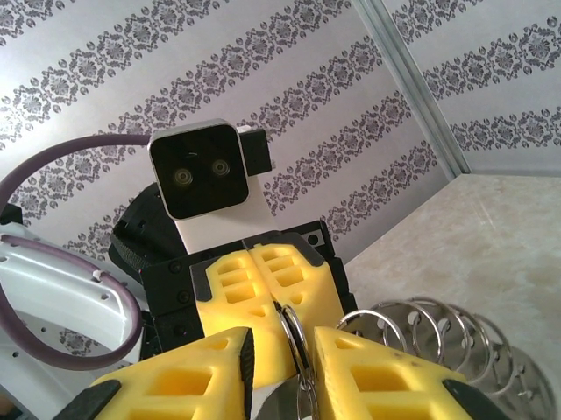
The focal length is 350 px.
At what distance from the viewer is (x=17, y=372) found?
0.35m

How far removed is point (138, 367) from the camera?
0.07 metres

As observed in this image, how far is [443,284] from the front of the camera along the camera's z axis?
51.1 cm

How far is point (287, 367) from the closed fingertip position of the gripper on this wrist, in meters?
0.01

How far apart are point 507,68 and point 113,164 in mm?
723

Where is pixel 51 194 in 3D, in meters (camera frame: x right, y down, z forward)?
(-0.439, -0.036, 0.653)

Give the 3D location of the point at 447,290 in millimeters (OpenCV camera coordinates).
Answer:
(242, 111, 497)

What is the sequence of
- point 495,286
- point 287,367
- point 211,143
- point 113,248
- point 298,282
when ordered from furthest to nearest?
point 495,286 > point 113,248 > point 211,143 > point 298,282 > point 287,367

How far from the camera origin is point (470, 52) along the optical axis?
23.82 inches

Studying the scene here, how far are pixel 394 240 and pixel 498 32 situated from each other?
1.299 feet

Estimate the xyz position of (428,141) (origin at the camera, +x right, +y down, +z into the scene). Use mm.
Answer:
(345, -170, 803)

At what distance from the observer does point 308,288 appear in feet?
0.39

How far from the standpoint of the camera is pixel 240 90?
699 mm

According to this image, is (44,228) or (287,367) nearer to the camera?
(287,367)

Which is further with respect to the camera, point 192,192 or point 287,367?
point 192,192

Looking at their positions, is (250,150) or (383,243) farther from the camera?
(383,243)

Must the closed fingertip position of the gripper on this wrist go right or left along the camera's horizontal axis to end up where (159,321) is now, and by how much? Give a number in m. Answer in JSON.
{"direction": "left", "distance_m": 0.059}

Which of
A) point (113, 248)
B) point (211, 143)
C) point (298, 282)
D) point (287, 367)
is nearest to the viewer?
point (287, 367)

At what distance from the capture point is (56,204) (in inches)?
25.88

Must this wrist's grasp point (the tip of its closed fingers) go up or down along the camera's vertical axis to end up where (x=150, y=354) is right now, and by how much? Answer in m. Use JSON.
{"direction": "down", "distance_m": 0.077}

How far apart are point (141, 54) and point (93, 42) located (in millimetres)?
85

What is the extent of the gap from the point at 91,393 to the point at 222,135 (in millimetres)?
127

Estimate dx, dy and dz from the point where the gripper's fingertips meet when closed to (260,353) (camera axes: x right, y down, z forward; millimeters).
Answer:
(-7, 7, 10)

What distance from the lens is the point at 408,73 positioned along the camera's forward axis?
29.40 inches

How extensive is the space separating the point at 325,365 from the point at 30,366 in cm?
41.1

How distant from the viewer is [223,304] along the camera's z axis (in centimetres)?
11.7

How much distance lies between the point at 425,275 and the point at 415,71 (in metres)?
0.45
